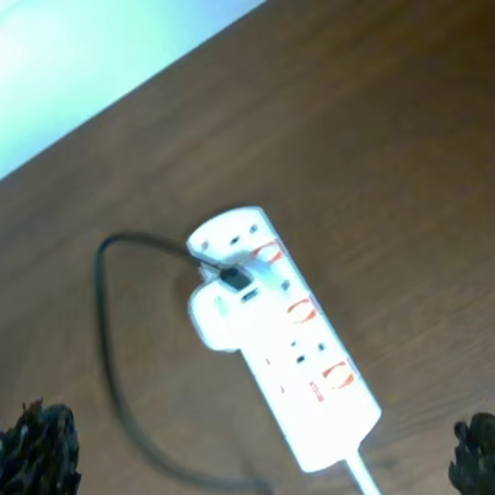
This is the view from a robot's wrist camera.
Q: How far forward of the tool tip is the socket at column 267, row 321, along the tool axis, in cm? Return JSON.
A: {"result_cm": 22.2}
